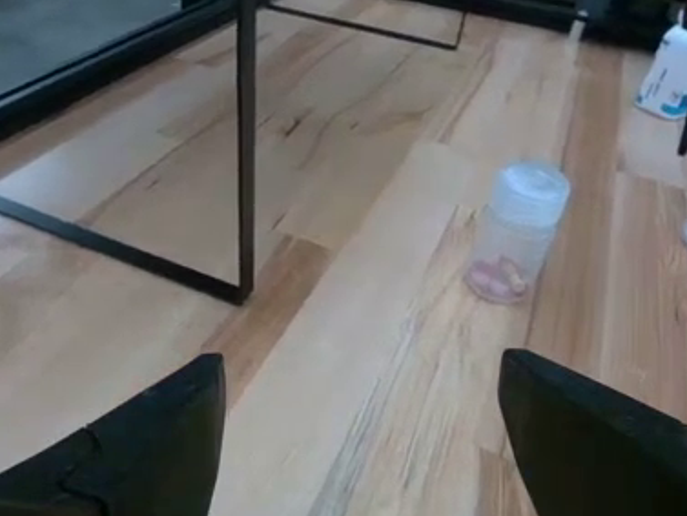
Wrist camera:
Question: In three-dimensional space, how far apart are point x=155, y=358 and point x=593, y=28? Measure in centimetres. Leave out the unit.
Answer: 59.8

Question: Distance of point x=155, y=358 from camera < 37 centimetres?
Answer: Yep

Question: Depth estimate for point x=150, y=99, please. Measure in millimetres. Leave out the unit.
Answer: 425

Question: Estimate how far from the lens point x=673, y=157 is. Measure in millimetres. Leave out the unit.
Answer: 441

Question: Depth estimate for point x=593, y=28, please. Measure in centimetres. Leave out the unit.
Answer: 64.2

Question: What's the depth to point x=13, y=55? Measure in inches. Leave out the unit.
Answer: 97.2

